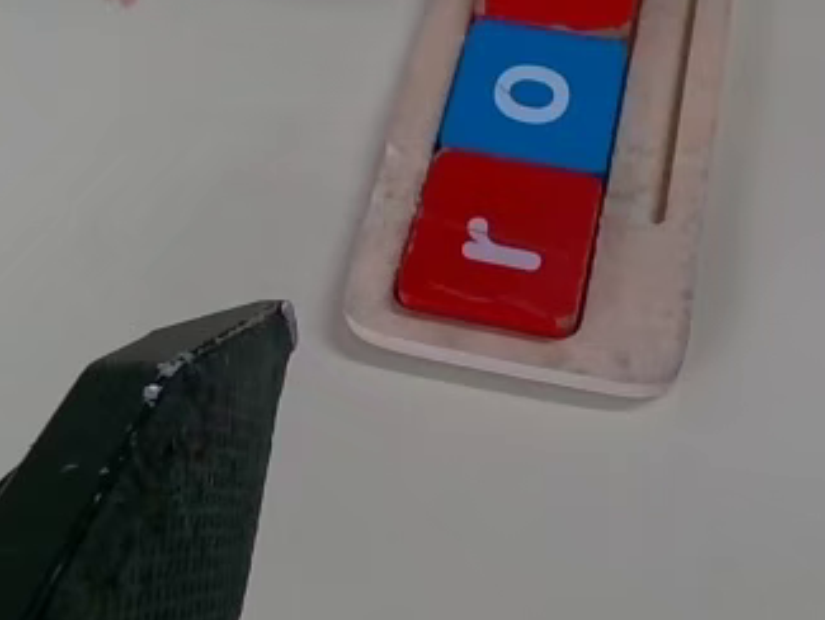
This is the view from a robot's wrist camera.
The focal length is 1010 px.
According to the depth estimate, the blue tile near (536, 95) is seven inches from the camera.
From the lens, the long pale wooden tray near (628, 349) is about seven inches away.
